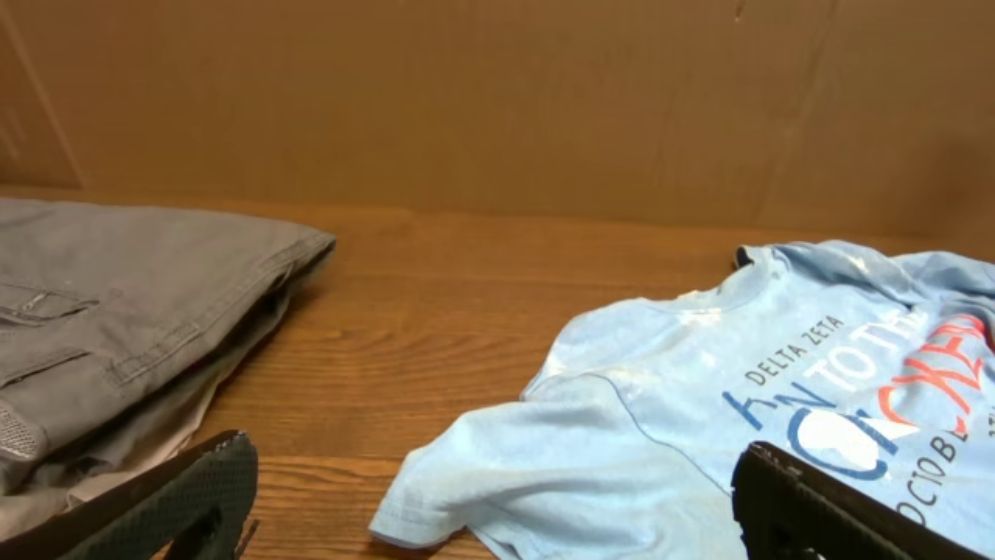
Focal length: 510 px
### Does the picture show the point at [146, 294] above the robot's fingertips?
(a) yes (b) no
(a) yes

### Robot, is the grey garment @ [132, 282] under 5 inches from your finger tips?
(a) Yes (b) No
(b) No

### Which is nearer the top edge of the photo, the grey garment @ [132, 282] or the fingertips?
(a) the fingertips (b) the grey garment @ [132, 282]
(b) the grey garment @ [132, 282]

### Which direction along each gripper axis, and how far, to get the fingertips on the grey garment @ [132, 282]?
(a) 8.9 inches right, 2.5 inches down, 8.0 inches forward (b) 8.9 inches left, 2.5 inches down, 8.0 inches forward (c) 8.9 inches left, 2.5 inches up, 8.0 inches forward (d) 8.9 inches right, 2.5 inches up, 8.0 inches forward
(b) 8.9 inches left, 2.5 inches down, 8.0 inches forward

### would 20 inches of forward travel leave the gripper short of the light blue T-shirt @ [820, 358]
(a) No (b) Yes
(a) No

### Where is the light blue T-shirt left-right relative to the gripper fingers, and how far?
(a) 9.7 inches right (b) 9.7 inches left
(a) 9.7 inches right

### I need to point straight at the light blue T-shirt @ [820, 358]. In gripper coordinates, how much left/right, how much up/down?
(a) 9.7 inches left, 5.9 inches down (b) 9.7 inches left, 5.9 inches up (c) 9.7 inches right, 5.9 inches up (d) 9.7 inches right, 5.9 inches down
(d) 9.7 inches right, 5.9 inches down

